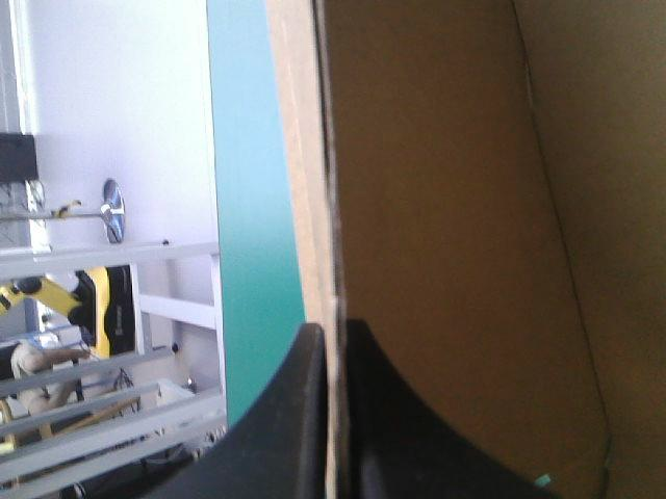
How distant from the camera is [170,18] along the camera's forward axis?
95.59 inches

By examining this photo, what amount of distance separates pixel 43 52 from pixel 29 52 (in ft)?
0.51

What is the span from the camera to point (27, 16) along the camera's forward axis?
3977mm

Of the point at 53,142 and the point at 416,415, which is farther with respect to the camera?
the point at 53,142

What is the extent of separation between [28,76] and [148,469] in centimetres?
322.7

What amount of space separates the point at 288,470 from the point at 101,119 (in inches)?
135.37

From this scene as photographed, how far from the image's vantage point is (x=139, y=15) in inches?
104.91

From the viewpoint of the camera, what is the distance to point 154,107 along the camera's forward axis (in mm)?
2610

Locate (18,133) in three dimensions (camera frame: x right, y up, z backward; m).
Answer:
(-2.244, 0.655, -3.758)

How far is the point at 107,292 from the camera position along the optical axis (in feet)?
8.46

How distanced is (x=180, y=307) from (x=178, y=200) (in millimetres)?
513

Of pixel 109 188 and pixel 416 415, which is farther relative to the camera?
pixel 109 188

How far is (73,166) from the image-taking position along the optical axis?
3602 millimetres

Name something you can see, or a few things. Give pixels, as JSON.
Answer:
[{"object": "board", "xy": [449, 208]}]

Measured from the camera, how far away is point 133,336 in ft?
8.76

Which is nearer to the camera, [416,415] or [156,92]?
[416,415]

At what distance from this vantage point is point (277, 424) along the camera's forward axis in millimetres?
76

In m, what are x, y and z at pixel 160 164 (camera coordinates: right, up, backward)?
(-0.847, 0.299, -2.602)
